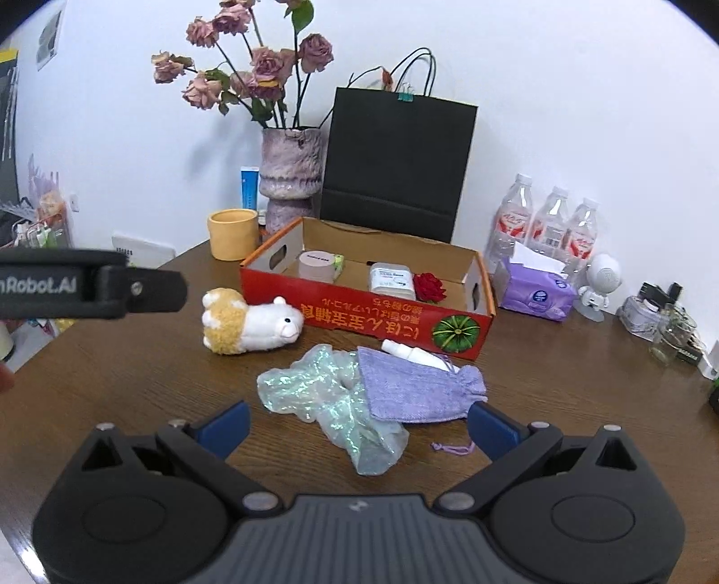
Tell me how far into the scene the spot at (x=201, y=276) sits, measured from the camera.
52.5 cm.

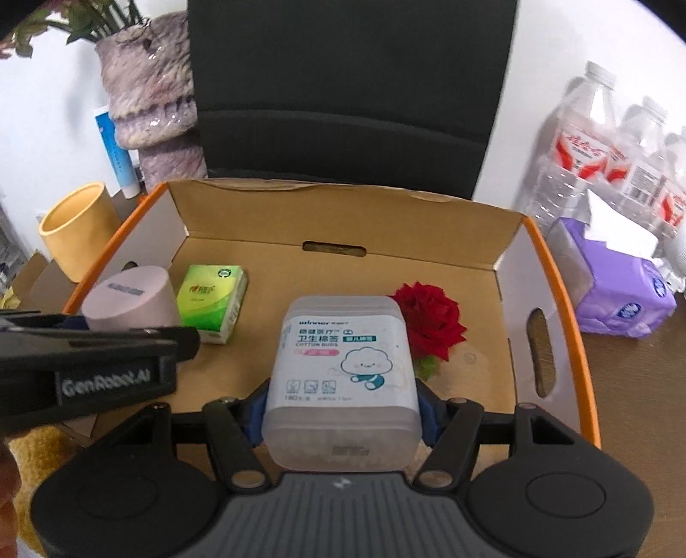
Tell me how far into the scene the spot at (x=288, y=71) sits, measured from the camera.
18.7 cm.

